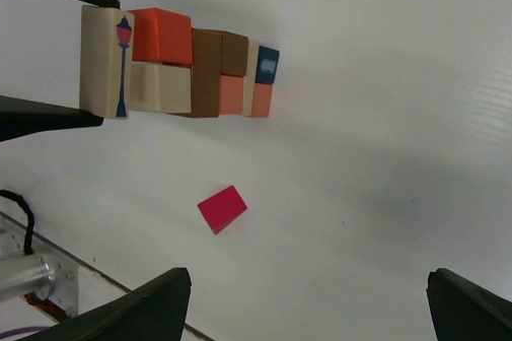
Q: If the image were rotated by 180 degrees, would the pale wood block at [106, 27] lie to the right or left of the red block at [221, 208]?
A: right
Q: If this photo were printed on clear film and viewed from the front, would the red block at [221, 208] be on the left or right of the pale wood block at [106, 27]?
A: right
Q: Viewed upside down, would the pale wood block at [106, 27] look higher in the photo than the red block at [221, 208]?
A: no
Q: If the red block at [221, 208] and the pale wood block at [106, 27] were slid sideways until both sat on one line of sight from the camera, which would block the view of the other, the red block at [221, 208] or the pale wood block at [106, 27]?
A: the pale wood block
